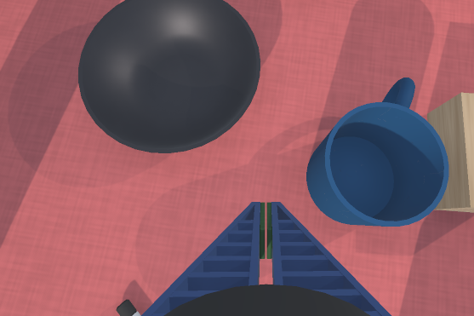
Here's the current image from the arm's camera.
> Calculate the gripper-frame translation, excluding approach, that aligns the gripper with the bowl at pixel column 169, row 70. Answer in a sentence.
Slide 8.4 cm left and 5.1 cm up.
> Tool tip moves 20 cm along its heading. Still short of the mug afterwards?
no
> End effector frame, image vertical: up or down toward point column 408, row 290? Tell me briefly.
Direction: down.
